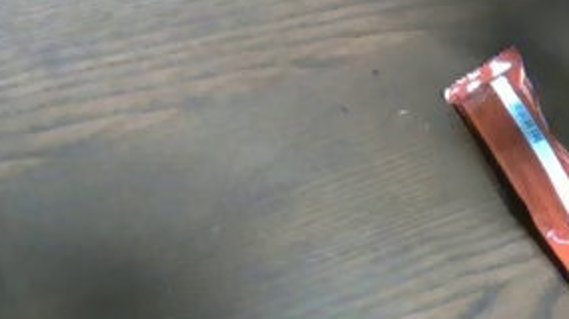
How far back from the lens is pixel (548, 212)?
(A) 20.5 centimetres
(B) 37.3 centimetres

B

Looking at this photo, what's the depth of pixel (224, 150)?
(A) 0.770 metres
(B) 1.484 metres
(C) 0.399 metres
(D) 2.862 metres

C

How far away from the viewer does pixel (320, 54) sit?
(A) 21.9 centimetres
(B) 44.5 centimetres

B

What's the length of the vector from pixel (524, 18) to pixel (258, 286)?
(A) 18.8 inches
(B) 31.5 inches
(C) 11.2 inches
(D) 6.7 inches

C

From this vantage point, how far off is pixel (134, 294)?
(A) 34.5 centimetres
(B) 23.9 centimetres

A

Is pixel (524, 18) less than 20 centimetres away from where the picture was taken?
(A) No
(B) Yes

A

